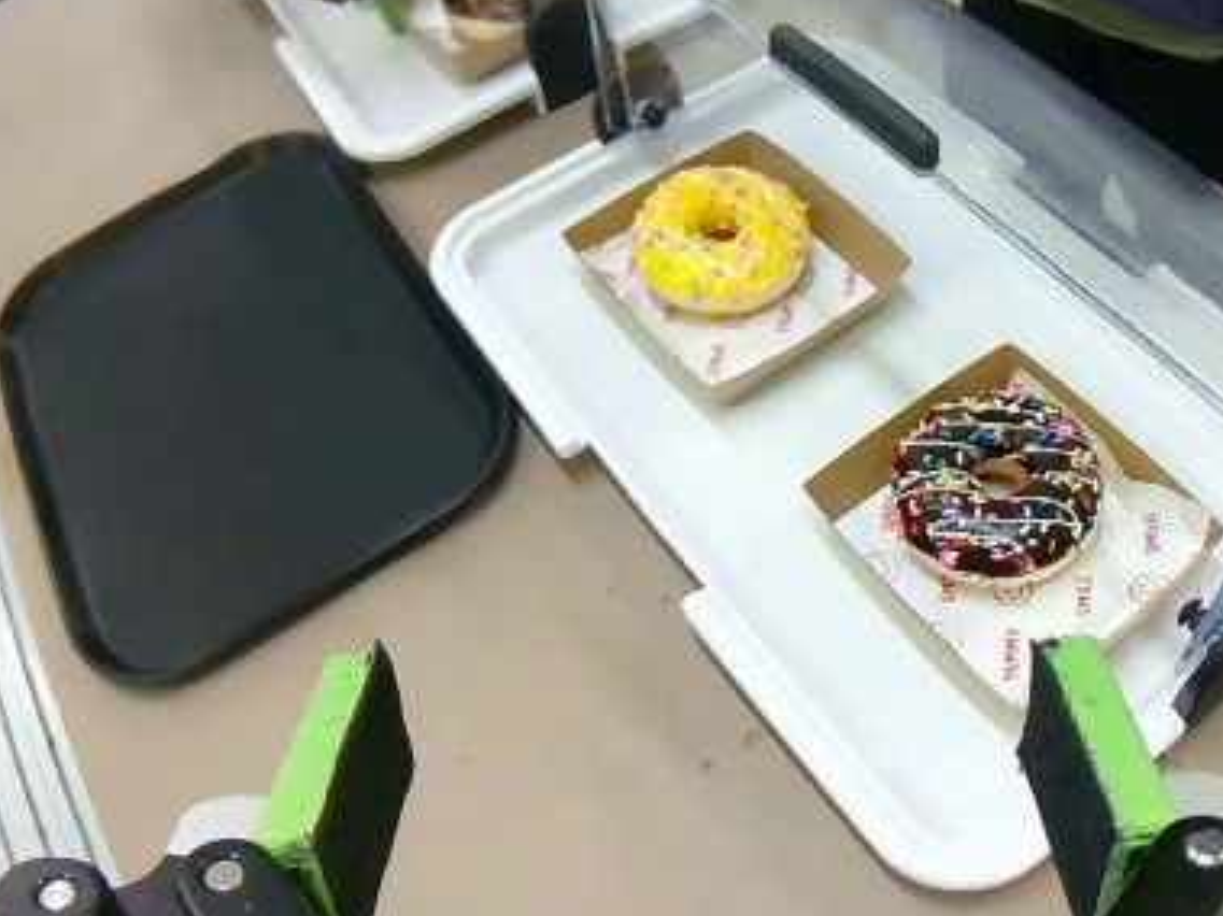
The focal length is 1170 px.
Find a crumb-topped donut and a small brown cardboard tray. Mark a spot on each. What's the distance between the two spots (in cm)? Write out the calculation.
Crumb-topped donut: at (998, 472), depth ≈ 49.6 cm
Small brown cardboard tray: at (856, 269), depth ≈ 61.7 cm
Gap across the image ≈ 10.6 cm
Depth gap = 61.7 − 49.6 = 12.1 cm
Total distance = √(gap across the image² + depth gap²) = √(10.6² + 12.1²) = 16.1 cm
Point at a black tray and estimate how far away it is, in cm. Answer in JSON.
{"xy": [253, 404], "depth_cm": 59.5}
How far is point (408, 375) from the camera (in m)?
0.602
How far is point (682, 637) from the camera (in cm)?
49.9
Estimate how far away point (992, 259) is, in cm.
62.2
